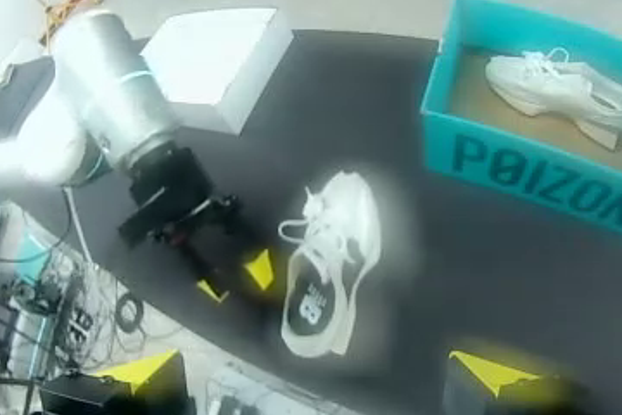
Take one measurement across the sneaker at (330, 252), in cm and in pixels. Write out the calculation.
Real size ~ 25.6 cm
Opposite edges: (328, 184), (333, 352)
Size in the image = sqrt((333 - 328)**2 + (352 - 184)**2) = 168 px
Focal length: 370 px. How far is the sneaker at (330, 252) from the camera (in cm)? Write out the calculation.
Depth = focal length * real size / size in the image = 370 * 25.6 / 168 = 56.4 cm
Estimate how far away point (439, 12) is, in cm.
164.2
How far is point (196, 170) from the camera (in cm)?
38.6
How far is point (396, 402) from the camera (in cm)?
48.5
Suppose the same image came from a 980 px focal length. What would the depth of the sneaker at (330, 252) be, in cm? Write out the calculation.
Depth = focal length * real size / size in the image = 980 * 25.6 / 168 = 149.3 cm
